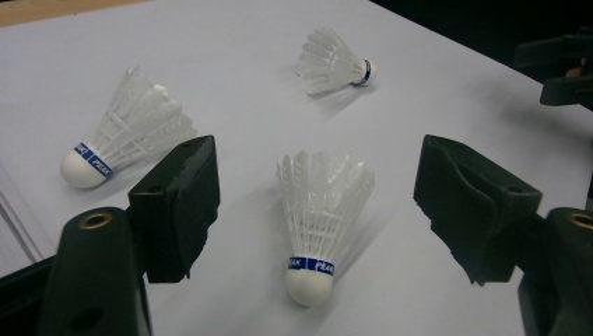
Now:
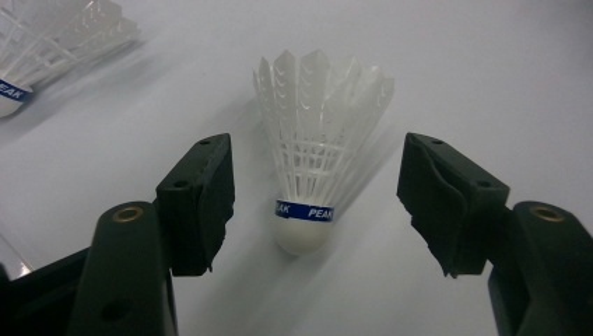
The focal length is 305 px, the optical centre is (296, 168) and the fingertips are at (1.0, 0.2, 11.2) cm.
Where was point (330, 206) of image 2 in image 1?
[332, 262]
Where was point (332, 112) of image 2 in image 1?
[333, 191]
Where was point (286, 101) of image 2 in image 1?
[301, 183]
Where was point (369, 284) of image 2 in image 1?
out of view
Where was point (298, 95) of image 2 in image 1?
[310, 179]
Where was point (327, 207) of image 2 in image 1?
[330, 263]
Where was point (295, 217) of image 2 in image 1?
[305, 268]
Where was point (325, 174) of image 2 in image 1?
[327, 236]
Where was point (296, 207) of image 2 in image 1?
[305, 260]
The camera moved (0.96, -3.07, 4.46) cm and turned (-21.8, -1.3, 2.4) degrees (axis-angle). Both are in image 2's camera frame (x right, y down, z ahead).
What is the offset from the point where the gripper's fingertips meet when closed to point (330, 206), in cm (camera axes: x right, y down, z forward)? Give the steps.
Same point in image 1: (332, 262)
Lens distortion: small
With the camera's turn undone = (332, 262) rotated by (21.8, 1.3, -2.4) degrees = (339, 142)
Shift in y = 142 - 206 = -64 px
Pixels from centre = 142 - 168 = -26 px
Depth = (focal length * move down - pixels from centre * move ahead) / shift = (305 * (-3.07) - (-26) * 4.46) / (-64) = (-936.35 - (-115.96)) / (-64) = -820.39 / (-64) = 12.8 cm
Right of the camera = (x - centre x) * depth / focal length = (330 - 296) * 12.8 / 305 = 1.4 cm
Down from the camera = (y - centre y) * depth / focal length = (206 - 168) * 12.8 / 305 = 1.6 cm
Offset = (right, down, depth) - fingertips = (1.4, 1.6, 12.8) - (1.0, 0.2, 11.2) = (0.4, 1.4, 1.6) cm
Would closing now pinch that exact spot? no
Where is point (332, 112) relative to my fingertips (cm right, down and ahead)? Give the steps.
Same point in image 1: (333, 191)
Lens distortion: small
With the camera's turn undone = (333, 191) rotated by (21.8, 1.3, -2.4) degrees = (340, 70)
Shift in y = 70 - 112 = -42 px
Pixels from centre = 70 - 168 = -98 px
Depth = (focal length * move down - pixels from centre * move ahead) / shift = (305 * (-3.07) - (-98) * 4.46) / (-42) = (-936.35 - (-437.08)) / (-42) = -499.27 / (-42) = 11.9 cm
Right of the camera = (x - centre x) * depth / focal length = (332 - 296) * 11.9 / 305 = 1.4 cm
Down from the camera = (y - centre y) * depth / focal length = (112 - 168) * 11.9 / 305 = -2.2 cm
Offset = (right, down, depth) - fingertips = (1.4, -2.2, 11.9) - (1.0, 0.2, 11.2) = (0.4, -2.4, 0.7) cm
Would closing now pinch that exact spot? no
